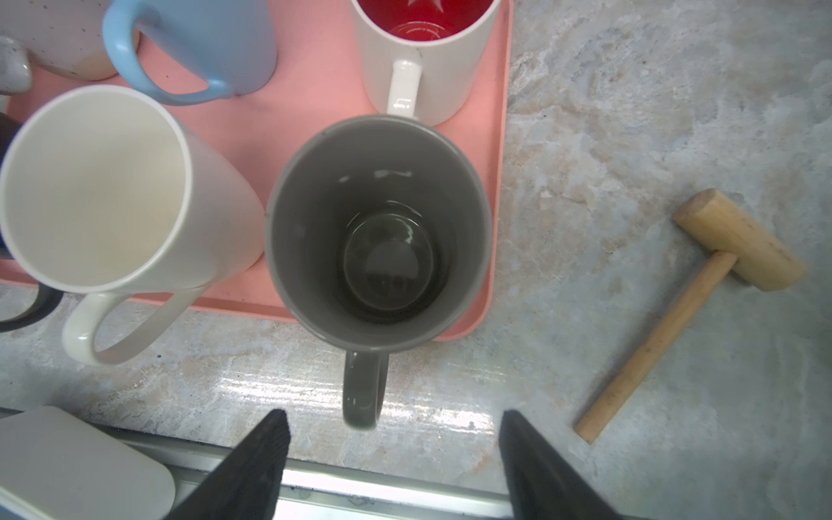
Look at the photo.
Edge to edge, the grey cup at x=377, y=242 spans 3.0 inches.
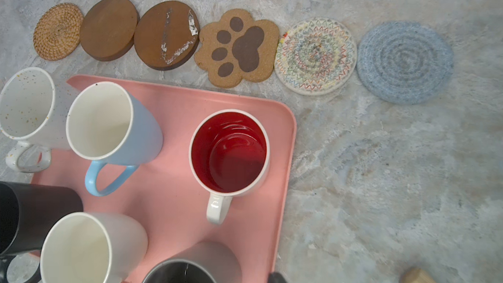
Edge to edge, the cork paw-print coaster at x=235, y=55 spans 4.7 inches.
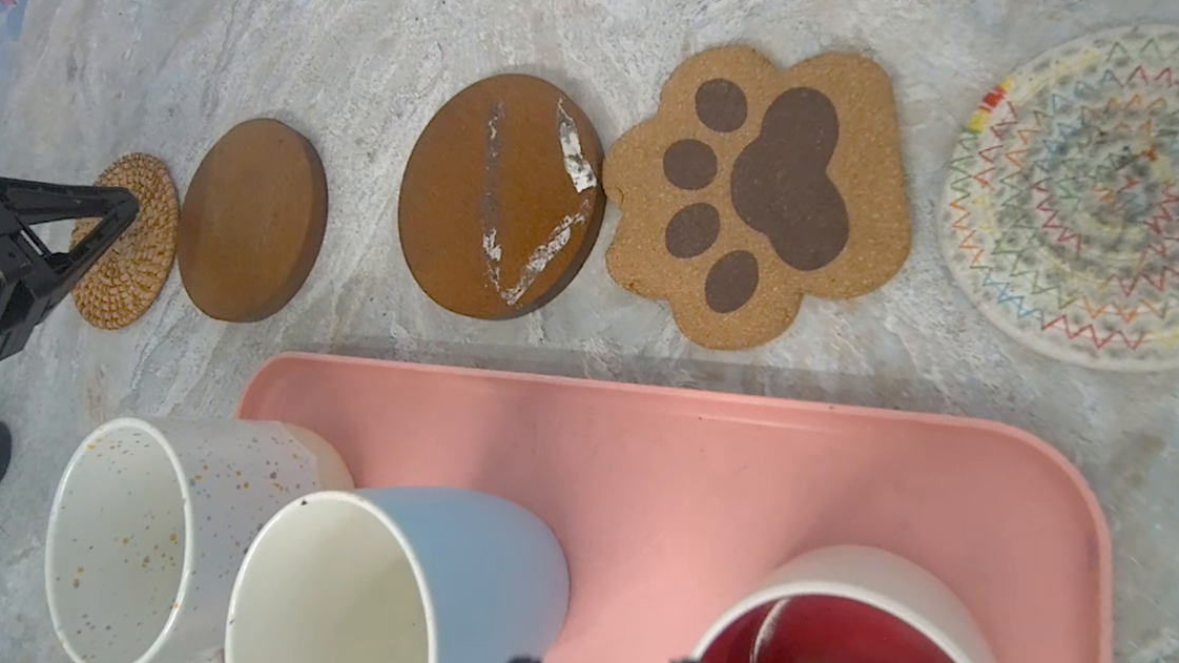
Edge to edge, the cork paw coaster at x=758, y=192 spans 4.8 inches.
